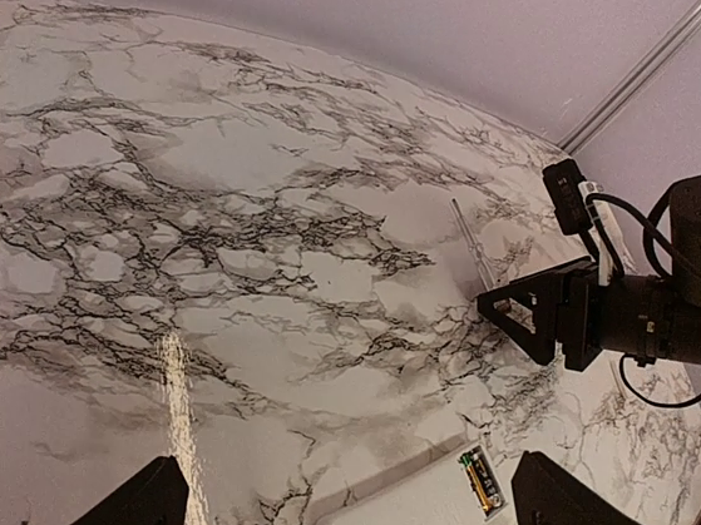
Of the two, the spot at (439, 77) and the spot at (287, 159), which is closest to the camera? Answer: the spot at (287, 159)
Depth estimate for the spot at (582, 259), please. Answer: approx. 0.317 m
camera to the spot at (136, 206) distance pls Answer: approx. 0.247 m
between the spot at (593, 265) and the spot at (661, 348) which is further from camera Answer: the spot at (593, 265)
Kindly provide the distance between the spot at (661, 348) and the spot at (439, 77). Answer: approx. 0.526 m
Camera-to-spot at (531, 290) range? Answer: approx. 0.279 m
